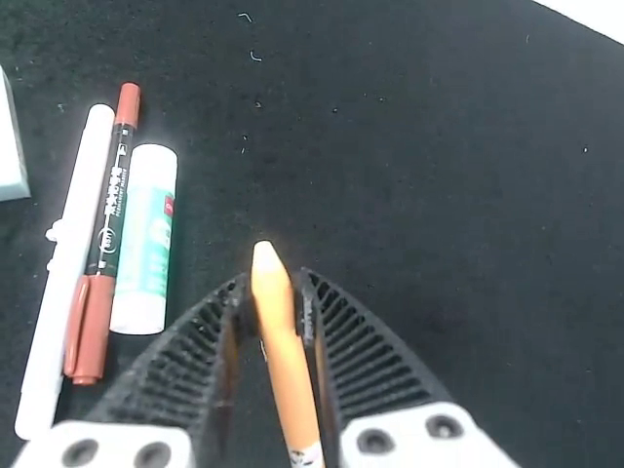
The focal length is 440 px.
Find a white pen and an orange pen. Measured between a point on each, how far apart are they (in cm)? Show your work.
White pen: pixel (63, 282), depth ≈ 16.8 cm
Orange pen: pixel (278, 331), depth ≈ 12.8 cm
Difference across the image ≈ 8.4 cm
Depth difference = 16.8 - 12.8 = 4.0 cm
Distance = √(difference across the image² + depth difference²) = √(8.4² + 4.0²) = 9.3 cm
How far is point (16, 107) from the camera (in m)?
0.203
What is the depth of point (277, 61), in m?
0.263
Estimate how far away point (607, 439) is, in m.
0.225
